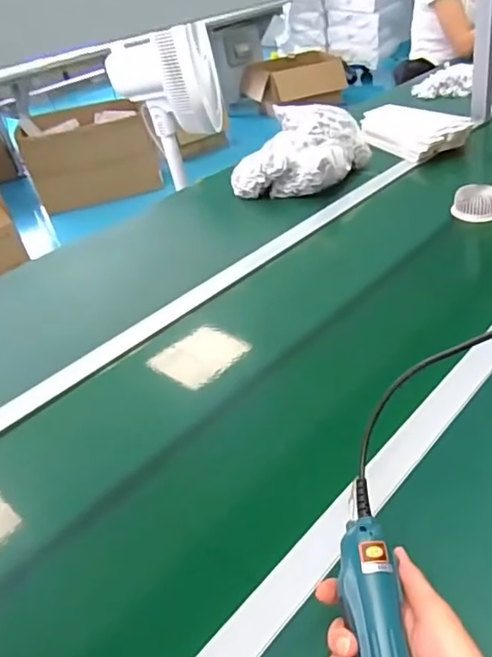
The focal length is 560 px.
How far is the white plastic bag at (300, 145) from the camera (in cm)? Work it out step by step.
Edge pixels: (236, 164), (370, 158)
Actual span ≈ 28.3 cm
Span in pixels = √((370 − 236)² + (164 − 158)²) = 134 px
Distance = focal length × actual span / span in pixels = 560 × 28.3 / 134 = 118.3 cm
